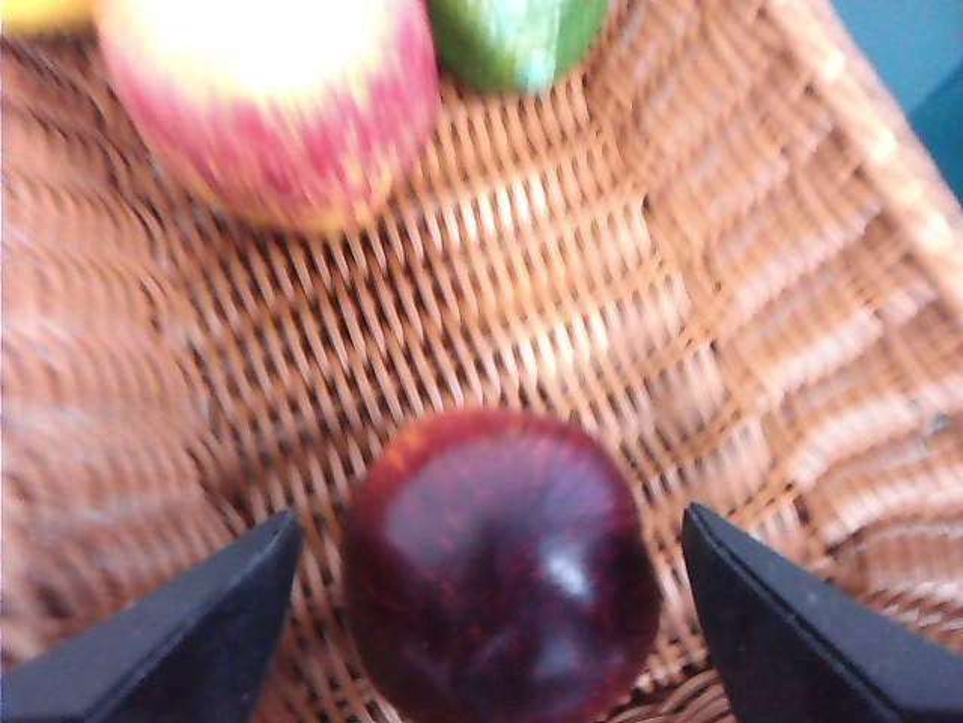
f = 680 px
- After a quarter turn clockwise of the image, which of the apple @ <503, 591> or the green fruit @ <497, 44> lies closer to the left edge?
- The apple.
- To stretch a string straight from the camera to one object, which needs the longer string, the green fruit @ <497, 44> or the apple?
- The green fruit.
